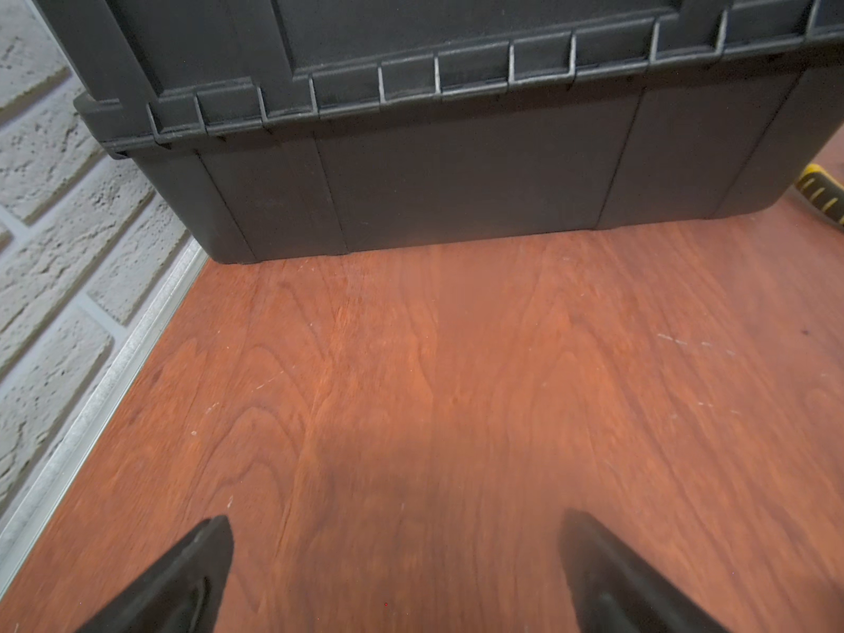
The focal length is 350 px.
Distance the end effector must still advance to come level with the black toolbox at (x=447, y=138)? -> Roughly 14.8 centimetres
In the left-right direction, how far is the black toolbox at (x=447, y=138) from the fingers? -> Right 2.5 centimetres
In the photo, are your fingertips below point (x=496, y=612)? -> No
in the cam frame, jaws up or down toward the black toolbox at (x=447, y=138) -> Up
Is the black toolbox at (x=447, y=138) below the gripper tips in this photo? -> No
